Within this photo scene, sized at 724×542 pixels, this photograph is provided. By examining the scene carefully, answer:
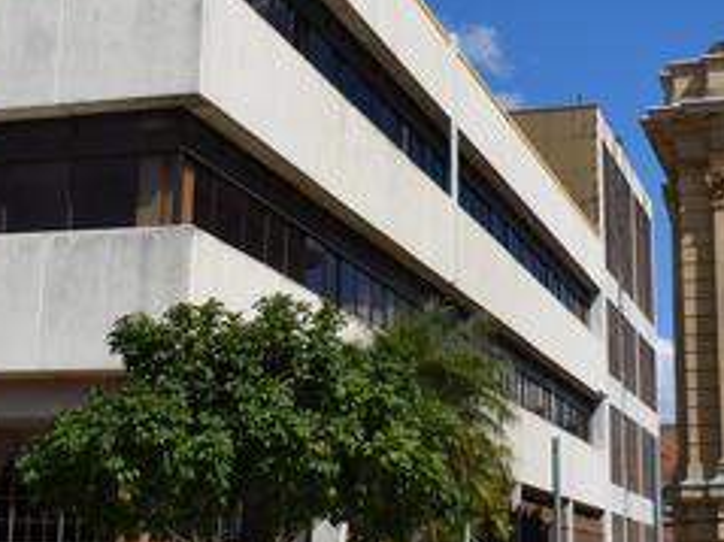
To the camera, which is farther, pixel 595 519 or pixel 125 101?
pixel 595 519

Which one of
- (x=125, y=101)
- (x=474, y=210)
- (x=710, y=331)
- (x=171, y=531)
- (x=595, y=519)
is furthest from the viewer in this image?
(x=595, y=519)

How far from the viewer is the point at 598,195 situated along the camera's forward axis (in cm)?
6473

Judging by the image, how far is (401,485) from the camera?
16719mm

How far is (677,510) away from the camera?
32726 millimetres

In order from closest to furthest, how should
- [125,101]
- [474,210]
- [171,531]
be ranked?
[171,531] < [125,101] < [474,210]

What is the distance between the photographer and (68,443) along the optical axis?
54.7 ft

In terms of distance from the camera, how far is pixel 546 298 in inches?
2096

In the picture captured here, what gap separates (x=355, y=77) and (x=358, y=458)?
62.5ft

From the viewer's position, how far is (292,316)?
17.3 metres

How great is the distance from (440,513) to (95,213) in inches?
426

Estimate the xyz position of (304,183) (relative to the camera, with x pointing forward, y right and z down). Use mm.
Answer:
(30510, -1140, -1734)

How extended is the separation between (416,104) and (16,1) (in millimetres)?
14308

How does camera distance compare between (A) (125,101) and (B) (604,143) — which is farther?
(B) (604,143)

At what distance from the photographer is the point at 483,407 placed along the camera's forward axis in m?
31.7

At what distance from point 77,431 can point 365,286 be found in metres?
18.7

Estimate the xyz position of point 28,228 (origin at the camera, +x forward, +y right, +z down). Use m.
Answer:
(26.29, -5.69, -0.72)

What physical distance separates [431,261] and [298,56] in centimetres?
1039

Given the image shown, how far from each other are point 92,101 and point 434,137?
54.3ft

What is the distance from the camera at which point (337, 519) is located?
17.1m

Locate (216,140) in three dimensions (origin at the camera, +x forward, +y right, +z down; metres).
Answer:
(27.01, -2.55, -2.28)

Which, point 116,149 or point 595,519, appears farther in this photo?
point 595,519

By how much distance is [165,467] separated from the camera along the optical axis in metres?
16.1
